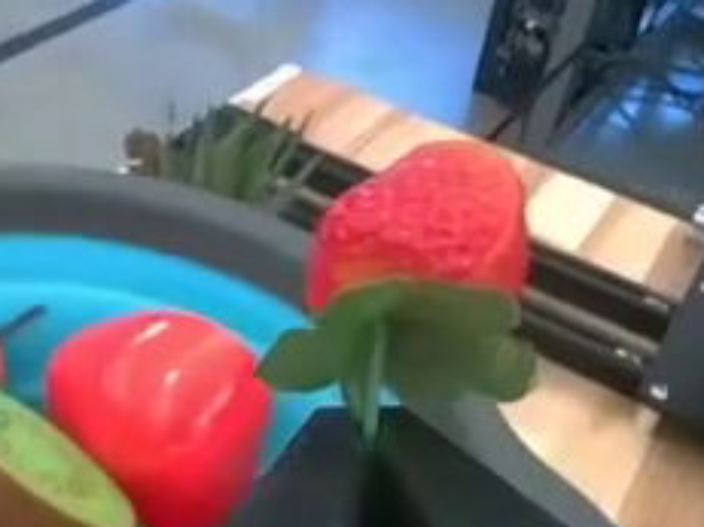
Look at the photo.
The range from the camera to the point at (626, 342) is 0.54 meters.
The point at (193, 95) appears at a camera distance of 2.42 meters.
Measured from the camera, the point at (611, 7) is 1.90 meters away.
